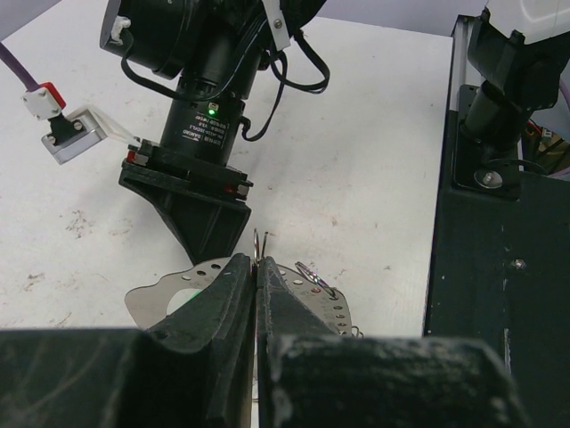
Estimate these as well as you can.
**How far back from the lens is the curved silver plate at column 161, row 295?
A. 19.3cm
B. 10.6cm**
A

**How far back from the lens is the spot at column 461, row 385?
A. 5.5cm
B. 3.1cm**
B

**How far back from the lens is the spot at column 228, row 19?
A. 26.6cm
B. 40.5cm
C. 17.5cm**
A

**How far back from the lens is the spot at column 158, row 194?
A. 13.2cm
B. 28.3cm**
B

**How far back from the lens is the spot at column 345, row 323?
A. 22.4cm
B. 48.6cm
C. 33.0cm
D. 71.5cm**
C

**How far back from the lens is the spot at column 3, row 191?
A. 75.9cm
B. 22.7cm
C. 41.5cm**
C

